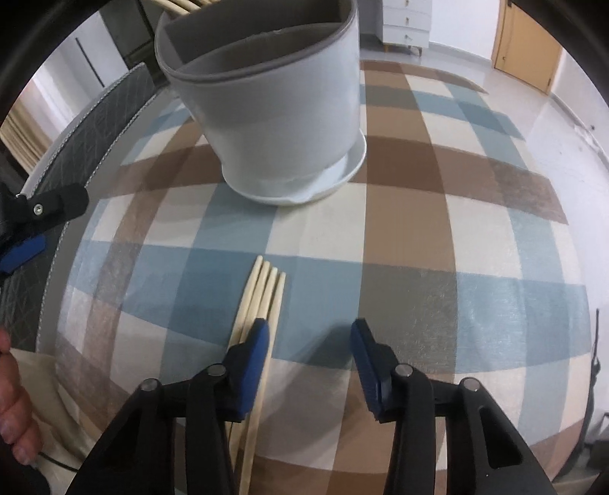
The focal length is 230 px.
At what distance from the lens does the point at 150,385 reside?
63mm

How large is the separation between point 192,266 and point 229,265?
0.03 metres

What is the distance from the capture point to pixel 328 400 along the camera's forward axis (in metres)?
0.11

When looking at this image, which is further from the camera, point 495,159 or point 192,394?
point 495,159

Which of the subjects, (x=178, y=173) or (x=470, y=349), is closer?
(x=470, y=349)

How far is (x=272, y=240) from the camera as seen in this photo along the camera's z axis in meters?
0.16

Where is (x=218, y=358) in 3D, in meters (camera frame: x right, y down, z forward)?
(-0.058, 0.059, 0.130)

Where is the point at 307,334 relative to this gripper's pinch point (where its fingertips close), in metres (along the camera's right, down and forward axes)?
(-0.003, 0.004, 0.001)

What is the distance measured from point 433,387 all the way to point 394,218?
4.45 inches

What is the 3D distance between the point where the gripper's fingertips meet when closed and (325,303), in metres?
0.02

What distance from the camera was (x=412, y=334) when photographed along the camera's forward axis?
4.80 inches

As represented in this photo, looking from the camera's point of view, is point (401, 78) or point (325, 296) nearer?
point (325, 296)

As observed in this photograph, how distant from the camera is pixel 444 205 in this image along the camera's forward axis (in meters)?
0.15

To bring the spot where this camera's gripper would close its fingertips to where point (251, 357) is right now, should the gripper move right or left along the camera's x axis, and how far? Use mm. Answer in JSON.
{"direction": "left", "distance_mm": 25}

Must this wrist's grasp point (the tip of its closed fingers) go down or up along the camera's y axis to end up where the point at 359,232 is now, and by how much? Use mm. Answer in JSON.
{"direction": "up", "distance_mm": 57}

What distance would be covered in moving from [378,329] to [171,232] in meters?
0.18

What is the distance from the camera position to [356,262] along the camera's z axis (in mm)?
144

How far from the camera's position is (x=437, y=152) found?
17.4cm

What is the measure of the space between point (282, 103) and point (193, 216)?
0.422 feet

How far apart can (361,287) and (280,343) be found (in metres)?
0.06

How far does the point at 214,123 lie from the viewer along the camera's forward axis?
0.320 feet

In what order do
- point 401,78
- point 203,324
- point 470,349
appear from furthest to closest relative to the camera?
1. point 401,78
2. point 203,324
3. point 470,349

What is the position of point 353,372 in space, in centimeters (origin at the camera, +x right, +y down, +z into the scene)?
(2.3, 6.0, 11.8)

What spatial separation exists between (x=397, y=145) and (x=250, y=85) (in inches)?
5.96

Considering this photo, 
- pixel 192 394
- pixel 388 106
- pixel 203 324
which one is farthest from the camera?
pixel 388 106

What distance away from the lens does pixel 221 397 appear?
0.07 meters

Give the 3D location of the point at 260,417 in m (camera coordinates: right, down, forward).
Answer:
(-0.029, 0.089, 0.113)
